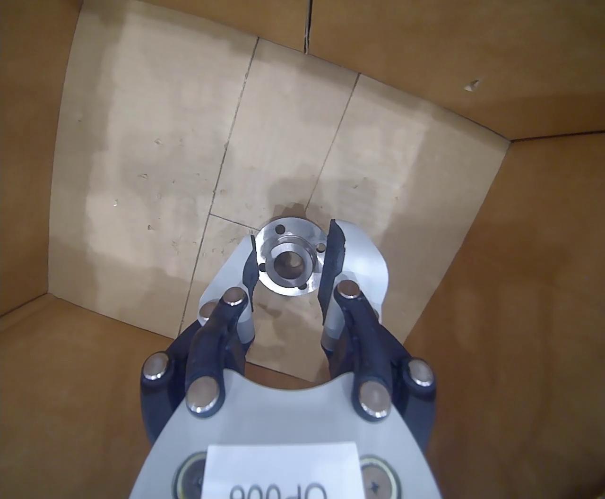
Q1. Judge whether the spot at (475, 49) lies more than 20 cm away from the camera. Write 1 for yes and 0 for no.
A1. 0

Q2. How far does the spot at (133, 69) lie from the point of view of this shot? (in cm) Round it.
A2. It's 13 cm away.

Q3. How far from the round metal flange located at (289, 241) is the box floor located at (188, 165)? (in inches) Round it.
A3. Roughly 3 in in a straight line.

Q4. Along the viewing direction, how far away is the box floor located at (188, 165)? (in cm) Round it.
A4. Its depth is about 15 cm.

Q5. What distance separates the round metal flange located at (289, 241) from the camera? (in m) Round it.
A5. Depth: 0.13 m.

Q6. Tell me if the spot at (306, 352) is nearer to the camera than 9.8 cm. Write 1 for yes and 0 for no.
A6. 0

